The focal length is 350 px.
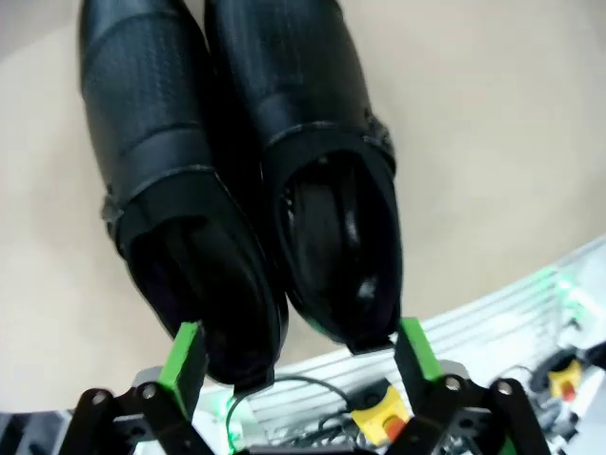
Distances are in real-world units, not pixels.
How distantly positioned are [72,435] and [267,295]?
10.5 cm

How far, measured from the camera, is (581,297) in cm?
50.5

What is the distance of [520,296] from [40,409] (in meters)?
0.727

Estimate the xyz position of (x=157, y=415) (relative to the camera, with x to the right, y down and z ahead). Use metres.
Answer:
(-0.041, 0.053, 0.081)

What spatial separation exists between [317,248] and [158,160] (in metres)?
0.083

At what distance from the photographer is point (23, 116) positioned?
18.2cm

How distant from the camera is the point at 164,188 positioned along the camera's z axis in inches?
5.17

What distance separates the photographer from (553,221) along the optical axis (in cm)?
30.7

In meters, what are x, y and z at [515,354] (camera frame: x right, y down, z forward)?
(0.432, 0.256, 0.578)

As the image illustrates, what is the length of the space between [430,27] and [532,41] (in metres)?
0.120

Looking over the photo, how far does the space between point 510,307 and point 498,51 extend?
0.458m

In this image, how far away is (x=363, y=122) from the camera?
15.0 centimetres

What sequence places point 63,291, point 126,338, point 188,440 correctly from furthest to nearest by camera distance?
point 126,338 → point 63,291 → point 188,440

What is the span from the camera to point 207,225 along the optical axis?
0.453 feet

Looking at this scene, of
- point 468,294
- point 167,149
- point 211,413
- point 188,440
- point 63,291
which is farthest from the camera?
point 211,413

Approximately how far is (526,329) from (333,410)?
1.325ft

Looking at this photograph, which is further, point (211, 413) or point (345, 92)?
point (211, 413)

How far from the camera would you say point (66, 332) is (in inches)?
9.36

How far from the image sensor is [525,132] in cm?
26.6

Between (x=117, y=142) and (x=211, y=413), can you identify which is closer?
(x=117, y=142)

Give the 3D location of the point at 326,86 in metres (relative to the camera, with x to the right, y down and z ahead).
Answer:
(0.011, -0.066, 0.153)

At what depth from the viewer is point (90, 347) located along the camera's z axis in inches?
9.70
